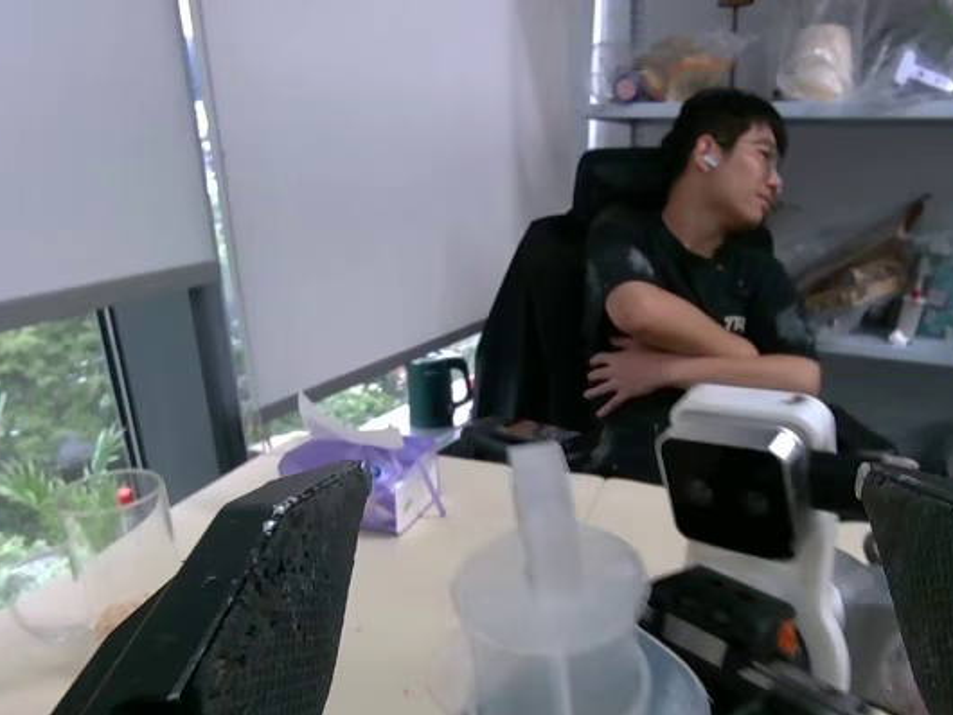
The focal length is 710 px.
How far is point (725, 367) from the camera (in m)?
1.061
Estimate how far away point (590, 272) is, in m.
1.107
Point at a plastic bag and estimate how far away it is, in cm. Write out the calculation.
Location: (820, 70)
Opposite edges: (792, 46), (859, 54)
Apparent size = √((859 − 792)² + (54 − 46)²) = 67 px
True size ≈ 12.2 cm
Distance = focal length × true size ÷ apparent size = 710 × 12.2 ÷ 67 = 129.3 cm
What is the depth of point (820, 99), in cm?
128.9
